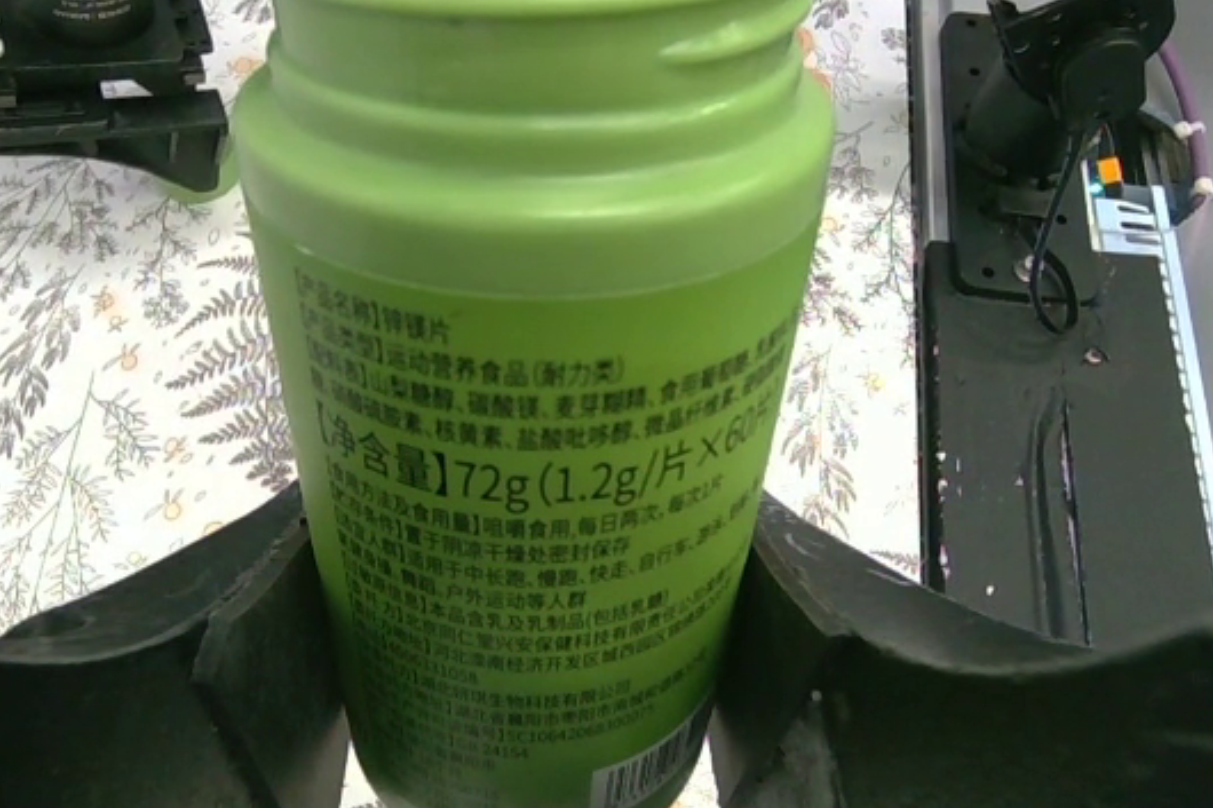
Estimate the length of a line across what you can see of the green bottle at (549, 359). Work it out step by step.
Actual size ≈ 4.3 cm
Endpoints: (280, 359), (788, 359)
Apparent size = 788 − 280 = 508 px
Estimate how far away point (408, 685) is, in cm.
9.1
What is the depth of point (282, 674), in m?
0.093
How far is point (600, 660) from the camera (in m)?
0.084
